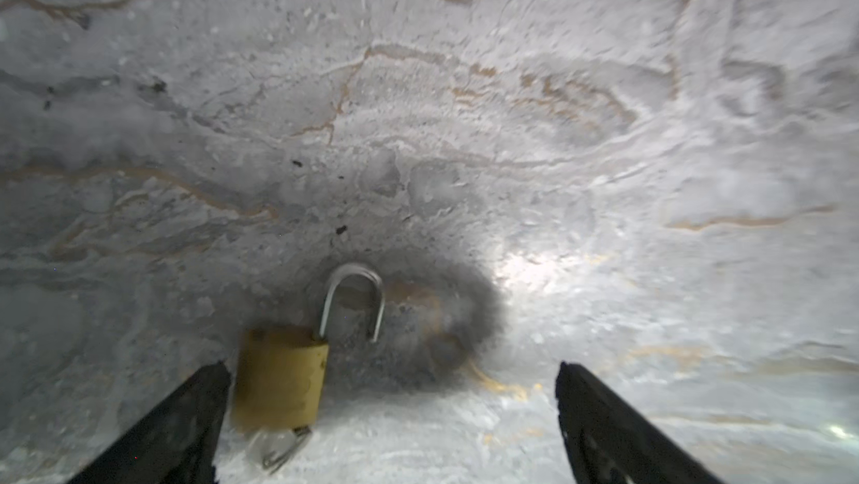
Suppose the robot wants the brass padlock at column 283, row 354 dead centre in its view. Should it rotate the camera left or right?
Left

The brass padlock at column 283, row 354 would linger in the frame longest under a pan in which direction, left or right?
Left

